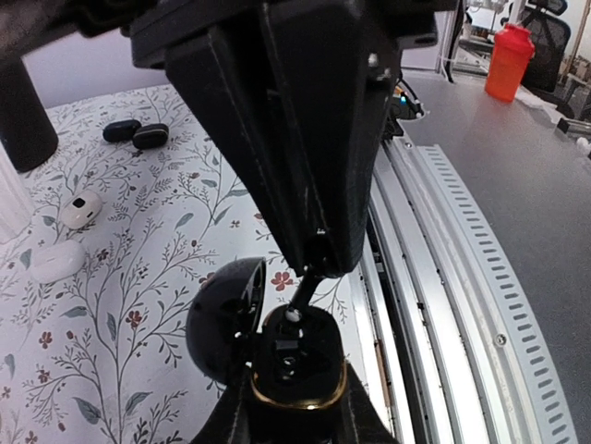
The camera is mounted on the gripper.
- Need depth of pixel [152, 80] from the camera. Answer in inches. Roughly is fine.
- 24 in.
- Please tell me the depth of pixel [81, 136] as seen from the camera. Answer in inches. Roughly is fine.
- 18 in.
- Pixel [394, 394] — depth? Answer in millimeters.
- 198 mm.
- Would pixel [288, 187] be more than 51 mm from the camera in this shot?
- Yes.
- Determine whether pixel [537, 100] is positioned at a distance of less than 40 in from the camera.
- Yes.
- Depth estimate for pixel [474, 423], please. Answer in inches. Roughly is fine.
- 7 in.
